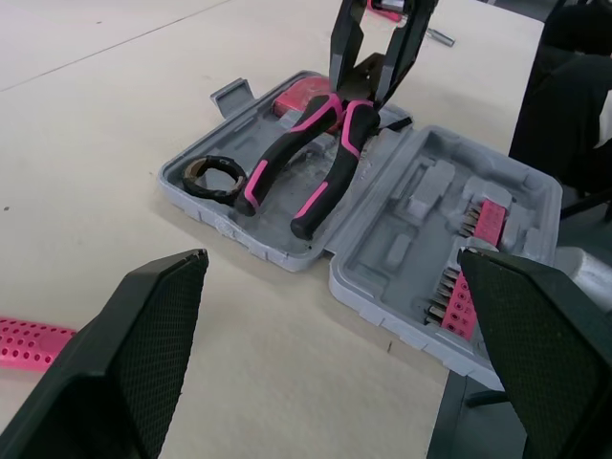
(1) Camera distance of pixel column 481, row 194?
Solution: 28.0 centimeters
(2) Camera distance of pixel column 595, row 421?
Solution: 5.8 centimeters
(3) Camera distance of pixel column 321, row 122?
Solution: 23.9 centimeters
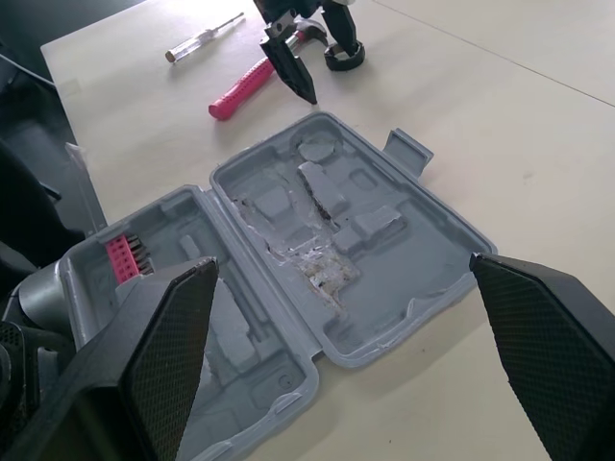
(4) Camera distance of pixel column 243, row 257?
Solution: 25.7 centimeters
(5) Camera distance of pixel column 546, row 210?
Solution: 26.0 centimeters
(6) Camera distance of pixel column 317, row 37?
Solution: 44.8 centimeters
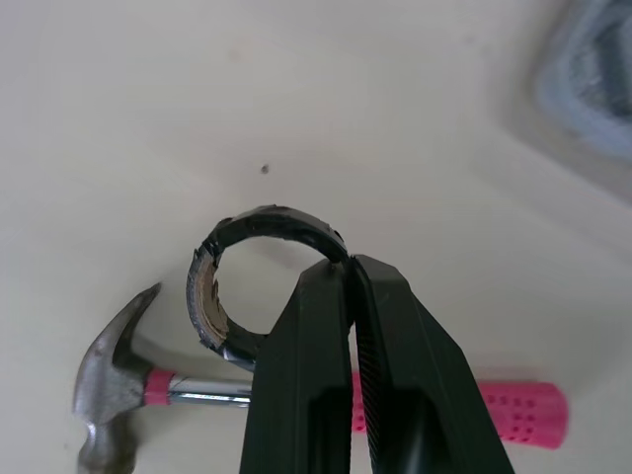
(7) Camera distance of pixel column 575, row 77?
Solution: 12.5 centimeters
(8) Camera distance of pixel column 372, row 260?
Solution: 8.9 centimeters
(9) Camera distance of pixel column 413, row 307?
Solution: 7.2 centimeters
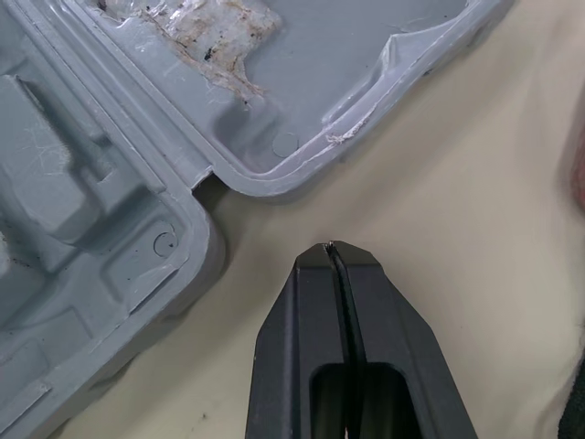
(10) Camera distance of pixel column 331, row 201?
Solution: 10.5 centimeters
(11) Camera distance of pixel column 214, row 412?
Solution: 9.5 centimeters
(12) Camera distance of pixel column 404, row 31?
Solution: 11.7 centimeters
